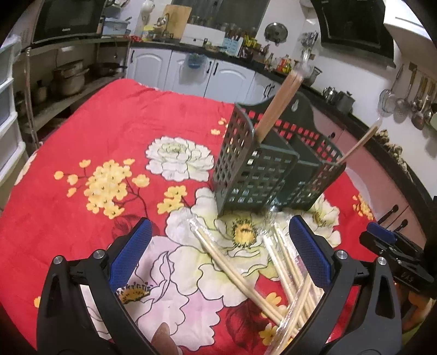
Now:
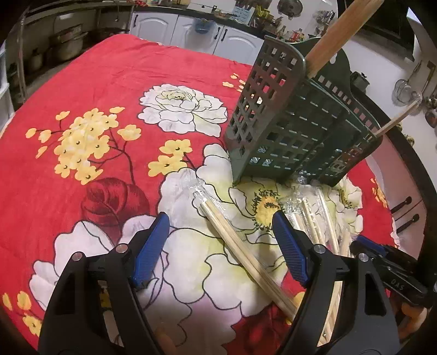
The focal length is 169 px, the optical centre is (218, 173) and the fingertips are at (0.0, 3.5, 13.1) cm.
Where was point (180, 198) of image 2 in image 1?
[180, 227]
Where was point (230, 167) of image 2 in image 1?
[216, 204]
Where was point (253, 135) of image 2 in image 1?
[228, 182]
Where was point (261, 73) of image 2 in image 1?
[232, 135]
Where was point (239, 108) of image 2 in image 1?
[220, 160]
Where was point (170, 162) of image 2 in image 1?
[172, 203]
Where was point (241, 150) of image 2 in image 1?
[221, 192]
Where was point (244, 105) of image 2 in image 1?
[222, 158]
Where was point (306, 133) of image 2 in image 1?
[267, 176]
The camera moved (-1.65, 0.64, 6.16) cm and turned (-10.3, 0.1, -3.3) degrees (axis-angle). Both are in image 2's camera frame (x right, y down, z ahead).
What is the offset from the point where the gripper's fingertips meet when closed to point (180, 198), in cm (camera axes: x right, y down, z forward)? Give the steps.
Match in image 1: (180, 227)
Lens distortion: small
Corrected for the turn = (180, 227) rotated by (10.3, -0.1, 3.3) degrees = (179, 193)
Disparity in y = 193 - 198 = -5 px, too small to triangulate
Estimated depth ≈ 12.2 cm
Right of the camera = (x - centre x) × depth / focal length = (180 - 218) × 12.2 / 169 = -2.7 cm
Down from the camera = (y - centre y) × depth / focal length = (198 - 173) × 12.2 / 169 = 1.8 cm
Offset = (right, down, depth) - fingertips = (-2.7, 1.8, 12.2) - (0.0, 3.5, 13.1) = (-2.7, -1.7, -0.9) cm
If I closed now, would that point be between the fingertips? maybe
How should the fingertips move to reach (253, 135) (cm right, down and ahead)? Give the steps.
Match in image 1: (228, 182)
Lens distortion: small
Corrected for the turn = (228, 182) rotated by (10.3, -0.1, 3.3) degrees = (228, 152)
Disparity in x = 228 - 253 = -25 px
Pixels from centre = 228 - 218 = 10 px
Depth = (focal length × move right - pixels from centre × move ahead) / disparity = (169 × (-1.65) - 10 × 6.16) / (-25) = (-278.85 - 61.6) / (-25) = -340.45 / (-25) = 13.6 cm
Right of the camera ≈ 2.9 cm
Down from the camera ≈ -3.2 cm
Offset = (right, down, depth) - fingertips = (2.9, -3.2, 13.6) - (0.0, 3.5, 13.1) = (2.9, -6.7, 0.5) cm
If I closed now, would that point be between the fingertips? no
